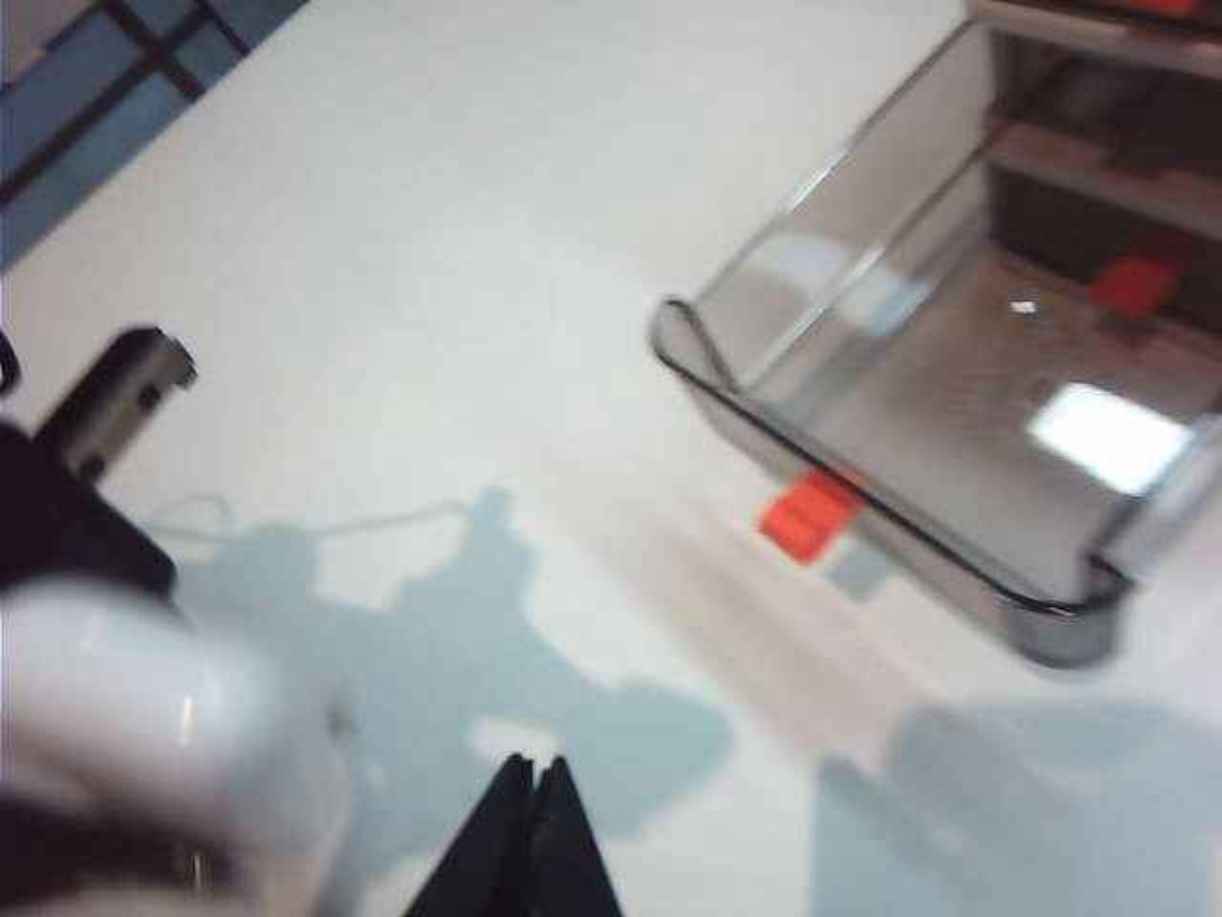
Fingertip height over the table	17 centimetres
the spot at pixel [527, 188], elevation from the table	0 centimetres
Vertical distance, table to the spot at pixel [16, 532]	18 centimetres
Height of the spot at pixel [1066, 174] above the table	5 centimetres
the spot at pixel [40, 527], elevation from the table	18 centimetres
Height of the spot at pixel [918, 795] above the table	0 centimetres
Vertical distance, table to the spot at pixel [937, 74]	9 centimetres
